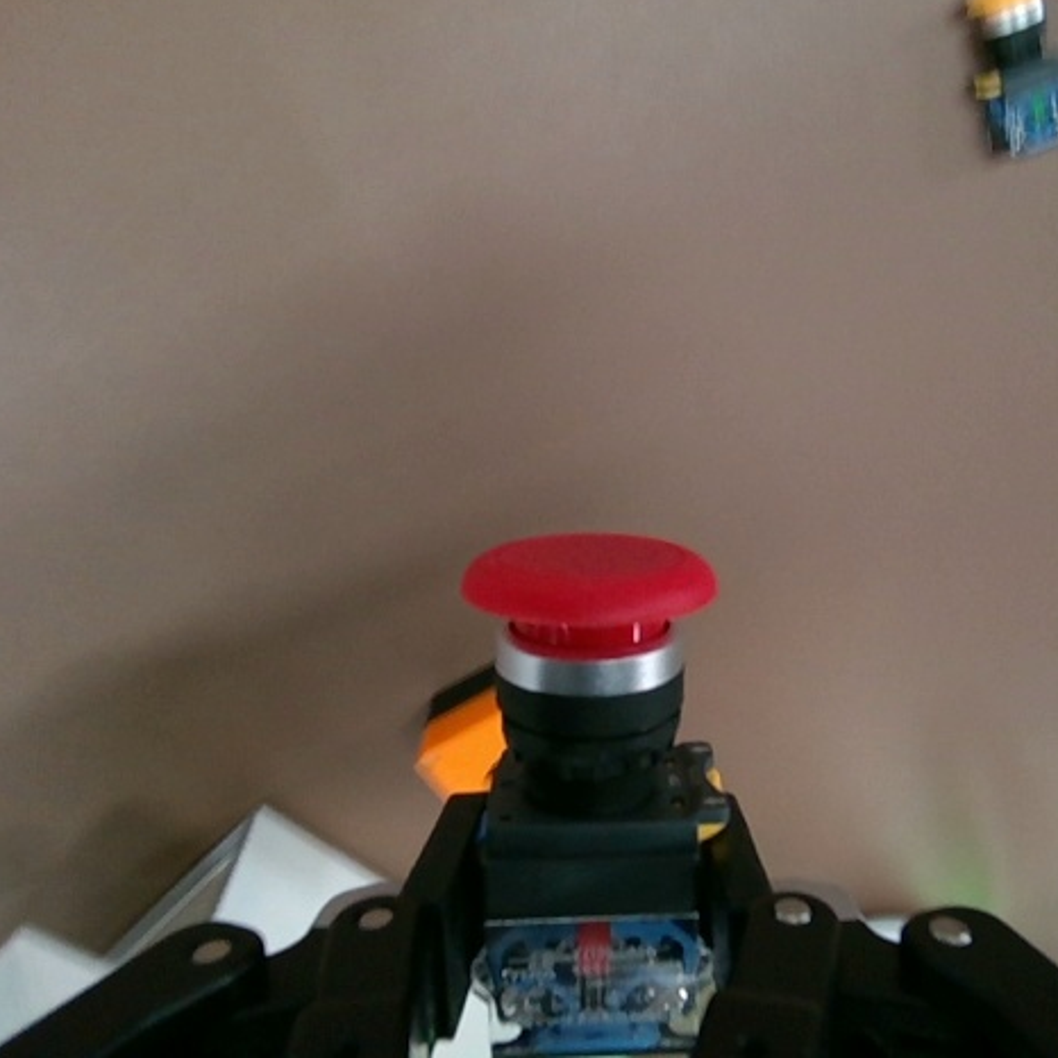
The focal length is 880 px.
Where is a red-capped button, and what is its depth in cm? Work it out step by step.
Position in the image: (589, 593)
Edges: (464, 594), (714, 594)
Size in the image = 714 - 464 = 250 px
Real size ≈ 3.8 cm
Distance = focal length × real size / size in the image = 880 × 3.8 / 250 = 13.4 cm
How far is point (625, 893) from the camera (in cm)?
13.3
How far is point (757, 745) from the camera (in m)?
0.605
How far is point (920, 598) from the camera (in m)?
0.570
